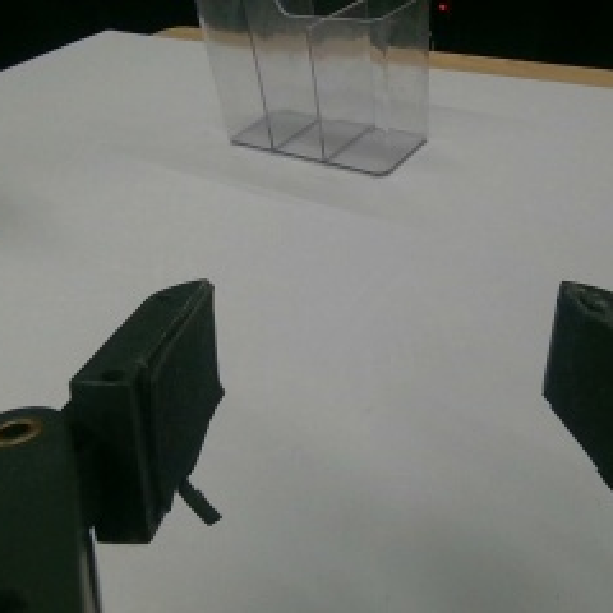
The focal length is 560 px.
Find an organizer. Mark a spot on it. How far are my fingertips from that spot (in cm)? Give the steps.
Where the fingertips would meet: pixel (382, 338), depth ~ 11.2 cm
Organizer: pixel (317, 62), depth ~ 29.9 cm
Ahead = object depth - fingertip depth = 29.9 - 11.2 = 18.7 cm
Right of the fingertips ~ -2.0 cm
Down from the fingertips ~ -13.8 cm
Distance = sqrt(ahead**2 + right**2 + down**2) = sqrt(18.7**2 + (-2.0)**2 + (-13.8)**2) = 23.3 cm
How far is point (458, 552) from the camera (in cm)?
16.0
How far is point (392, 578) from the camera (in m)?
0.156
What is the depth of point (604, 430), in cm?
8.6
